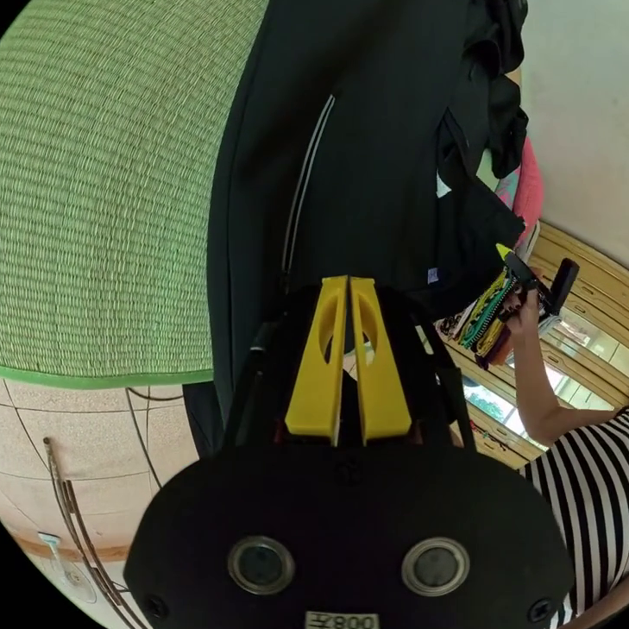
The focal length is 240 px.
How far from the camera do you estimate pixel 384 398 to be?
7.0 cm

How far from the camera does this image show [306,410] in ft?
0.231

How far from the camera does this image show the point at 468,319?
0.662 m

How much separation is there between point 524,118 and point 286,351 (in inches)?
30.32

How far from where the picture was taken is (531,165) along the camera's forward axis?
18.35 inches

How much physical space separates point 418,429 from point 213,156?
196mm

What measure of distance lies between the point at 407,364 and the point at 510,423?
1668mm

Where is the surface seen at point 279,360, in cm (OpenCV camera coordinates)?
(-1.3, 1.6, 8.5)

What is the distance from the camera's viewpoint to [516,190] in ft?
1.718

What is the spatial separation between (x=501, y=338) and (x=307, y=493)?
80.8 cm

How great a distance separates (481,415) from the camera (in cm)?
121.5

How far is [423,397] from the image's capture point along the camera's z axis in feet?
0.222

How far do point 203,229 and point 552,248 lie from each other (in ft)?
5.220

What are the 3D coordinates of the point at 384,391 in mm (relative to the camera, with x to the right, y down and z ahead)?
(21, 24, 72)

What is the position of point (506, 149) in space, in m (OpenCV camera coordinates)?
(0.503, -0.437, 0.413)

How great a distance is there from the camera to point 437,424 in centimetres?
6.1

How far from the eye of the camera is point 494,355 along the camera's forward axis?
62.4 cm
